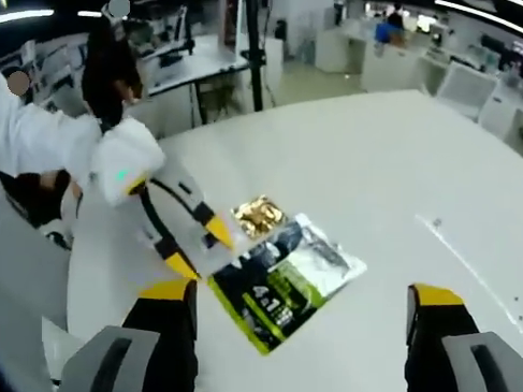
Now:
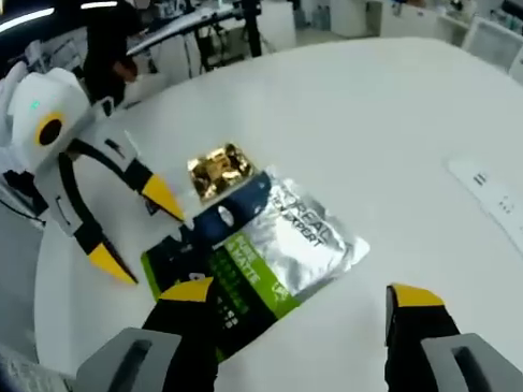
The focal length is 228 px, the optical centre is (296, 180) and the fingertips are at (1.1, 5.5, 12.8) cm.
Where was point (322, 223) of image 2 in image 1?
[336, 253]
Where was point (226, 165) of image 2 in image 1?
[264, 214]
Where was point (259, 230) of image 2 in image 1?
[298, 257]
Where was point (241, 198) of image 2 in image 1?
[281, 238]
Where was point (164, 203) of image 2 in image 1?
[222, 238]
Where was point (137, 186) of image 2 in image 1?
[201, 220]
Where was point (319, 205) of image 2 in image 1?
[334, 242]
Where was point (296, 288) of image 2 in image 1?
[326, 291]
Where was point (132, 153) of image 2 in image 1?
[200, 197]
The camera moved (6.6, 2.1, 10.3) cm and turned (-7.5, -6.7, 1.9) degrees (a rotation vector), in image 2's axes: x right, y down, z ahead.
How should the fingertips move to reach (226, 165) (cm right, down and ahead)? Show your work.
Same point in image 1: (264, 214)
Lens distortion: small
With the camera's turn undone = (264, 214) rotated by (7.5, 6.7, -1.9) degrees = (292, 184)
Shift in x = 292 - 226 = 66 px
Pixels from centre = 292 - 296 = -4 px
Depth = (focal length * move right - pixels from centre * move ahead) / shift = (228 * 6.6 - (-4) * 10.3) / 66 = (1504.8 - (-41.2)) / 66 = 1546 / 66 = 23.4 cm
Right of the camera ~ -7.4 cm
Down from the camera ~ -1.5 cm
From the fingertips = (right, down, depth) - fingertips = (-7.4, -1.5, 23.4) - (1.1, 5.5, 12.8) = (-8.5, -7.0, 10.6) cm
Would the fingertips close on that exact spot? no
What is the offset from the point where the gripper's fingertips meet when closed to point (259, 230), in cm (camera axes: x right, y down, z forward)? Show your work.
Same point in image 1: (298, 257)
Lens distortion: small
With the camera's turn undone = (298, 257) rotated by (7.5, 6.7, -1.9) degrees = (326, 225)
Shift in x = 326 - 259 = 67 px
Pixels from centre = 326 - 296 = 30 px
Depth = (focal length * move right - pixels from centre * move ahead) / shift = (228 * 6.6 - 30 * 10.3) / 67 = (1504.8 - 309) / 67 = 1195.8 / 67 = 17.8 cm
Right of the camera = (x - centre x) * depth / focal length = (259 - 296) * 17.8 / 228 = -2.9 cm
Down from the camera = (y - centre y) * depth / focal length = (230 - 180) * 17.8 / 228 = 3.9 cm
From the fingertips = (right, down, depth) - fingertips = (-2.9, 3.9, 17.8) - (1.1, 5.5, 12.8) = (-4.0, -1.6, 5.0) cm
Would the fingertips close on that exact spot? no
